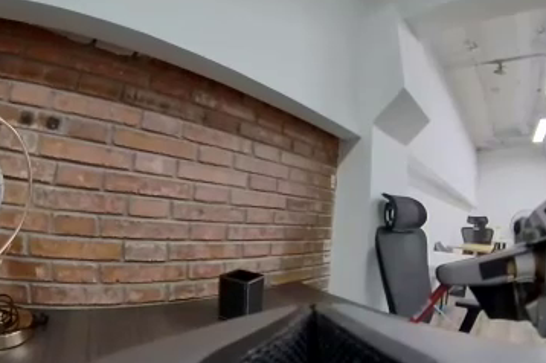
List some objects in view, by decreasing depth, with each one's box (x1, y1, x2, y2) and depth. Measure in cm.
1. black office chair: [461, 217, 494, 244]; 292.4 cm
2. black office chair: [375, 194, 480, 332]; 90.3 cm
3. black square pen holder: [218, 270, 264, 320]; 51.8 cm

